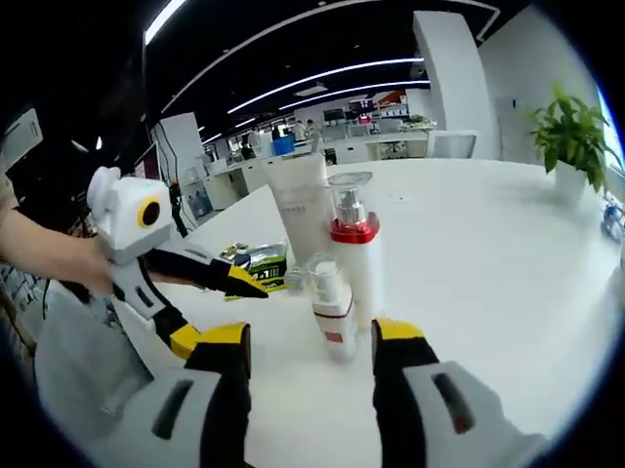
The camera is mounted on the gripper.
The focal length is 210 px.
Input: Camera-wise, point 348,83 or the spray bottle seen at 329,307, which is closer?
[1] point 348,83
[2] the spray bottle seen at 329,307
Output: 2
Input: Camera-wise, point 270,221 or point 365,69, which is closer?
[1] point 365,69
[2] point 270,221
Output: 2
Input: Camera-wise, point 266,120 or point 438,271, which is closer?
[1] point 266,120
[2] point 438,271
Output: 2
